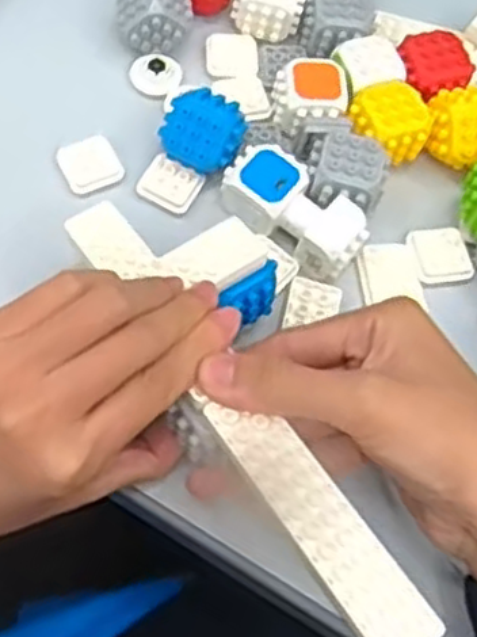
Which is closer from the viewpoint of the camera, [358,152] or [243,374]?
[243,374]

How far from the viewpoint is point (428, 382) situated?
0.323 metres

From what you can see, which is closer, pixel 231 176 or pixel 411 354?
pixel 411 354

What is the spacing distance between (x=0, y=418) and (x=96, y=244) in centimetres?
10.6

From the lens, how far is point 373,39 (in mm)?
462

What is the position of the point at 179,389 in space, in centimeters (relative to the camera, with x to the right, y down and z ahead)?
(-2.2, 2.5, 33.0)

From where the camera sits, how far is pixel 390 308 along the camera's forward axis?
354 mm

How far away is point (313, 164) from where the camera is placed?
42.7 centimetres

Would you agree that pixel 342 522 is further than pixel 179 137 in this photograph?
No

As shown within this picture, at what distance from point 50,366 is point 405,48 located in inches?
10.59

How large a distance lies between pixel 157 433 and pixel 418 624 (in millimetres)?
118

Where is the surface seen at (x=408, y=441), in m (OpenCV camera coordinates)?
(0.056, 0.040, 0.316)

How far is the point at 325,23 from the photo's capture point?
46.3 cm

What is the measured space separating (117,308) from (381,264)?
6.76 inches

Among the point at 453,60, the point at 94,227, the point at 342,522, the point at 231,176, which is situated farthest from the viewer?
the point at 453,60

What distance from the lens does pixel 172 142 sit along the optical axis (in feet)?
1.396

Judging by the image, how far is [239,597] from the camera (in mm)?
518

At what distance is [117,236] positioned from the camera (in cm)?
38.0

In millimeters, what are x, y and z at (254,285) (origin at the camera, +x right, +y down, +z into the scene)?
(6, -14, 382)

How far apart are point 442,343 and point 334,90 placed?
0.164 m

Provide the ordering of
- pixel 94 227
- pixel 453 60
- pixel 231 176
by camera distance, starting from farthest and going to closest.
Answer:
pixel 453 60 → pixel 231 176 → pixel 94 227

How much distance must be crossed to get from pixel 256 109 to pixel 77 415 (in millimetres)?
216

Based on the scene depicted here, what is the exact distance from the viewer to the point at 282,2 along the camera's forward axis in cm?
46.4
